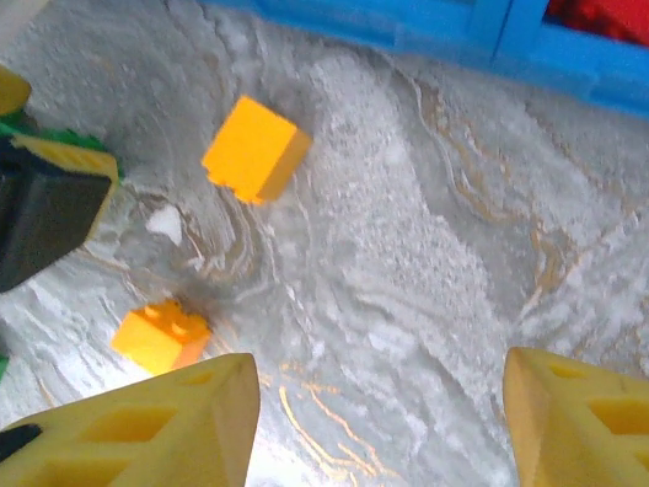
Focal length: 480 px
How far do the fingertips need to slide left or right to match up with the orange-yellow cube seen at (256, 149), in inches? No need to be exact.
2 in left
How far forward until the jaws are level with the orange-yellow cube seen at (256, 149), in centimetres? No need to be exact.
About 14 cm
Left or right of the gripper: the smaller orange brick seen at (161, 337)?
Left
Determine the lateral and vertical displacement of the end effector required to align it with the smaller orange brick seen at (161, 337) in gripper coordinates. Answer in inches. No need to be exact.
4 in left, 3 in down
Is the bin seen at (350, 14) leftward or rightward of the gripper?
Left
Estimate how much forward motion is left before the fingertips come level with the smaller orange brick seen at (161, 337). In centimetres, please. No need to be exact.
About 10 cm
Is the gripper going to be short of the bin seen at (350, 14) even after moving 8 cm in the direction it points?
Yep
